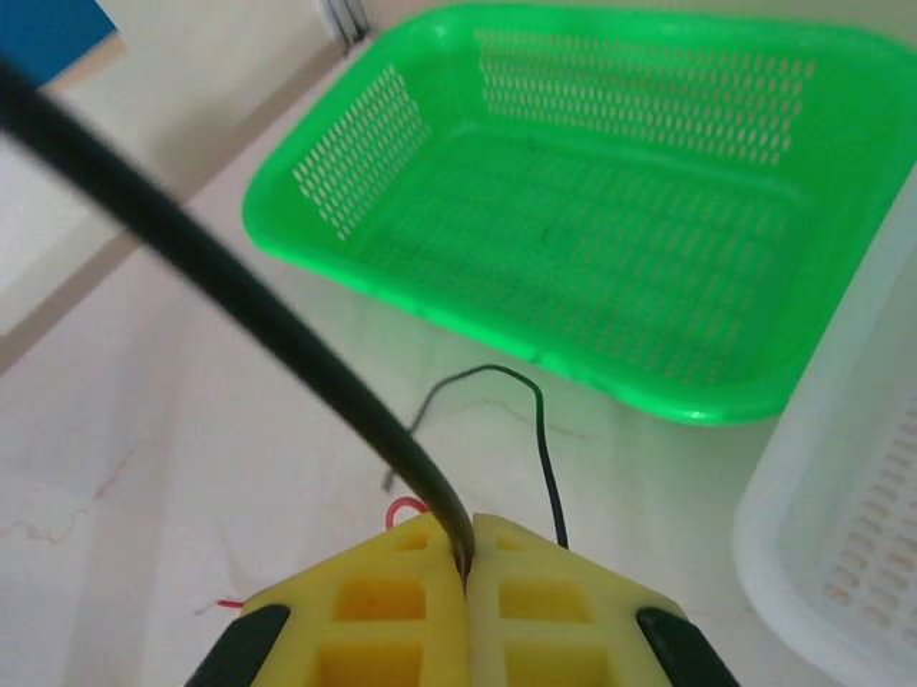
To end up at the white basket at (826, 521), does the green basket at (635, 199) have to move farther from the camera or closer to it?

Closer

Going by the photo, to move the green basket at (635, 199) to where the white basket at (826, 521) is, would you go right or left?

Right

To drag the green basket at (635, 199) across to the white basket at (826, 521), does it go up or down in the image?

Down

